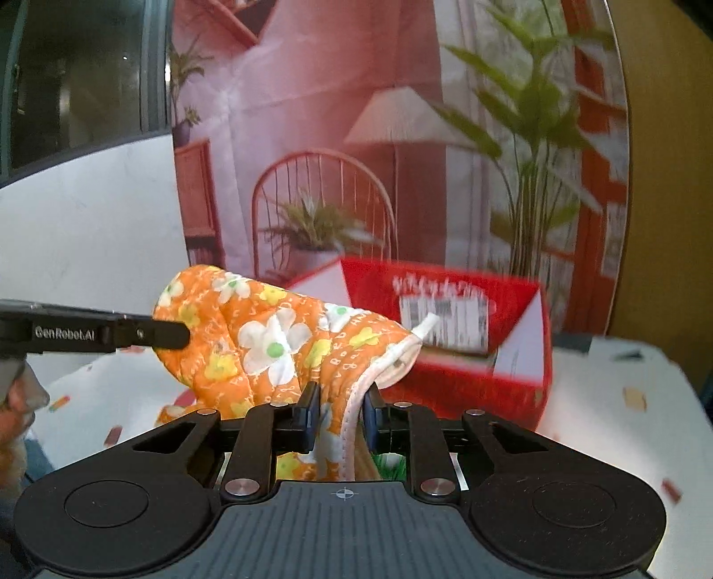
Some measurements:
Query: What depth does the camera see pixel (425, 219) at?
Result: 687 mm
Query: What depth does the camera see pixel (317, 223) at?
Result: 812 mm
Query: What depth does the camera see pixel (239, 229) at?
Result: 936 mm
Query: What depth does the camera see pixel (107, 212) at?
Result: 1006 mm
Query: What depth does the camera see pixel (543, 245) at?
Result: 583 mm
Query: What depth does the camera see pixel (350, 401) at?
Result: 119 mm
